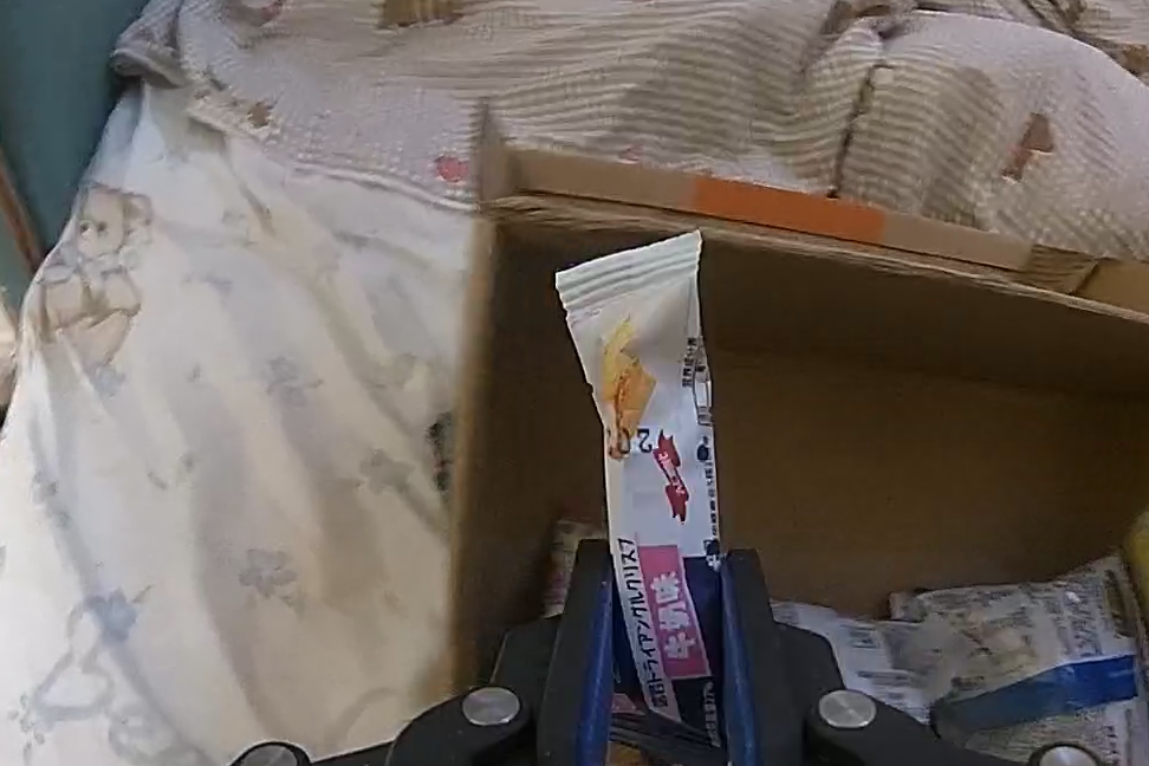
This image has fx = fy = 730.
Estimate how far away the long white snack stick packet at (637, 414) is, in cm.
11.6
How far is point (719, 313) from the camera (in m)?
0.206
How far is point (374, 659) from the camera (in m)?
0.233
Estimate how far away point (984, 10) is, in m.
0.471
